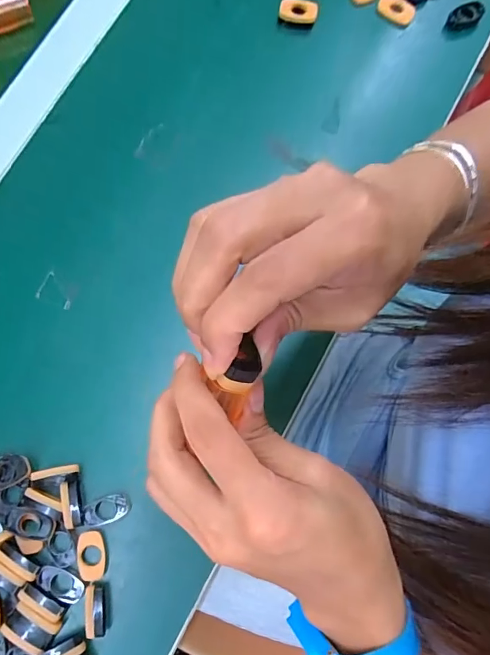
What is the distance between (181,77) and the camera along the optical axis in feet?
1.531

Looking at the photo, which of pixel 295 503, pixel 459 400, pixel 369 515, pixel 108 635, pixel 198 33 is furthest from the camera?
pixel 198 33

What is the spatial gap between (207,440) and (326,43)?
434 millimetres

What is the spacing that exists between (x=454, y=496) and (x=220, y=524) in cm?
12.0

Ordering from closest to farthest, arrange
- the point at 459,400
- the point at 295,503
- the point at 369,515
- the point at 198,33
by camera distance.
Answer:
1. the point at 295,503
2. the point at 369,515
3. the point at 459,400
4. the point at 198,33

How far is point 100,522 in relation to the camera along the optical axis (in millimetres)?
285

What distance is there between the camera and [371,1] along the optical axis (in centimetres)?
48.9

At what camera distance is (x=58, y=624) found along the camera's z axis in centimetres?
25.1

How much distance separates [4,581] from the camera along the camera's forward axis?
0.254 meters

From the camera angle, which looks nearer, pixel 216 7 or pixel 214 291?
pixel 214 291

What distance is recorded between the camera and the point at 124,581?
0.282 meters

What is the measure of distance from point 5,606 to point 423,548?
0.260 meters

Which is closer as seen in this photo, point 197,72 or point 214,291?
point 214,291

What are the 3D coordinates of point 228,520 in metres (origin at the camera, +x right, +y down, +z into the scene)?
(-0.007, 0.077, 0.166)

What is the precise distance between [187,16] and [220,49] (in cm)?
3.9

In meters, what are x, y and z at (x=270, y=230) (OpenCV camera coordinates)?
(0.008, -0.030, 0.166)

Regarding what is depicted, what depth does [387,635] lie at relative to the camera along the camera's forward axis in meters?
0.189

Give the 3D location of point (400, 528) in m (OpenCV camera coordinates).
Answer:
(0.081, 0.107, 0.230)

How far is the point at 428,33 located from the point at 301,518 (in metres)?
0.488

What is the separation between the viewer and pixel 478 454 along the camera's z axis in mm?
217

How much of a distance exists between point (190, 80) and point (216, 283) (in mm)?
372

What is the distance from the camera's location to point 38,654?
0.242 meters

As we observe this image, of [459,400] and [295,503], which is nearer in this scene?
[295,503]
